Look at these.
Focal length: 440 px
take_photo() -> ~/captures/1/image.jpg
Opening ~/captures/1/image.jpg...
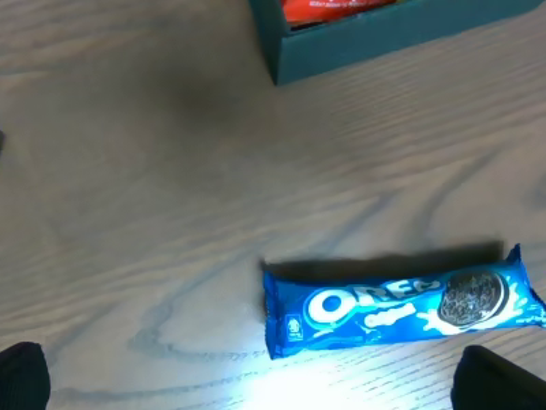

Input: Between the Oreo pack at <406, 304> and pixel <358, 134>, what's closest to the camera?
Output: Oreo pack at <406, 304>
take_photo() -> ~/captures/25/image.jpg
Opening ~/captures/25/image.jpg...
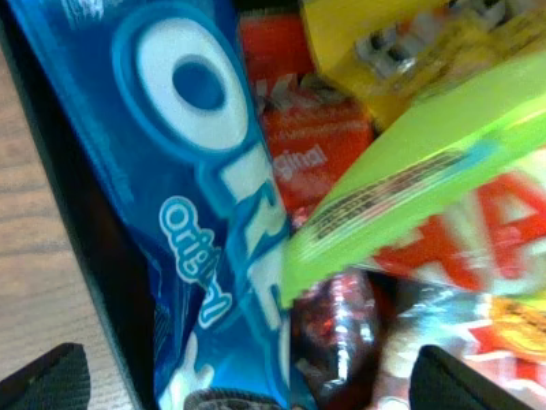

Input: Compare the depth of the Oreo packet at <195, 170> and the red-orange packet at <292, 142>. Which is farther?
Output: red-orange packet
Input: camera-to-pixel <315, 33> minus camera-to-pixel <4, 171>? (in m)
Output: -0.025
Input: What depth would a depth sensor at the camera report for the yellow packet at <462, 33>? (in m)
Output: 0.148
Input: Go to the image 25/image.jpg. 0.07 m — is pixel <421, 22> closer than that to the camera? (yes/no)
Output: no
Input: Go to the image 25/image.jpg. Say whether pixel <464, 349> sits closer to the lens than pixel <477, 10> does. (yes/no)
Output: yes
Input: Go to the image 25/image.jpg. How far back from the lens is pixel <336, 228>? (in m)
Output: 0.098
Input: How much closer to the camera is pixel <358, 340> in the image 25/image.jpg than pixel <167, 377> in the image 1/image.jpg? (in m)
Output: 0.176
